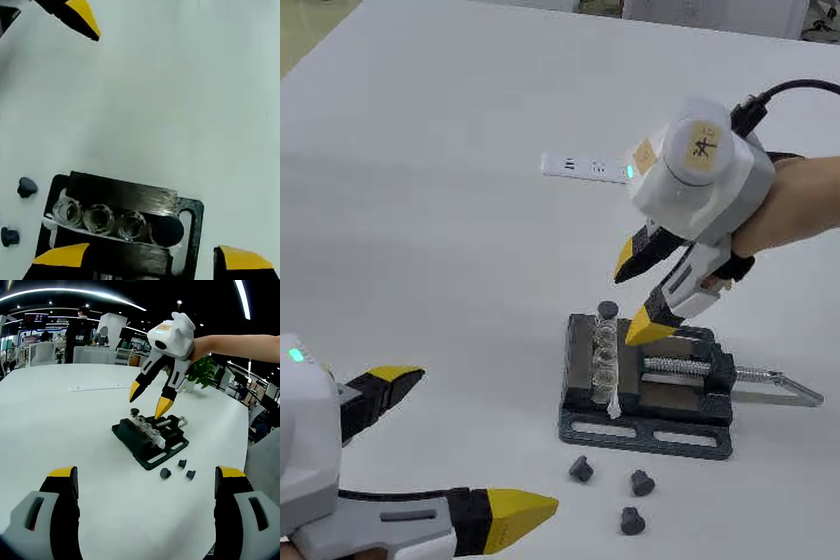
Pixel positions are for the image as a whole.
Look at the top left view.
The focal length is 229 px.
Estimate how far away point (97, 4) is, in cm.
31.7
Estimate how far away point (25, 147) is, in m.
0.21
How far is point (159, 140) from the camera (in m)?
0.22
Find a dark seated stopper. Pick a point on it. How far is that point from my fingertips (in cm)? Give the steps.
Where the fingertips would meet: pixel (154, 243), depth ≈ 12.5 cm
Dark seated stopper: pixel (168, 233), depth ≈ 12.7 cm
Forward = object depth − fingertip depth = 12.7 − 12.5 = 0.2 cm
Right of the fingertips ≈ 0.8 cm
Down from the fingertips ≈ -0.6 cm
Total distance = √(forward² + right² + down²) = √(0.2² + 0.8² + (-0.6)²) = 1.0 cm
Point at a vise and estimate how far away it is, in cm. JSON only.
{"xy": [116, 190], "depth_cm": 15.7}
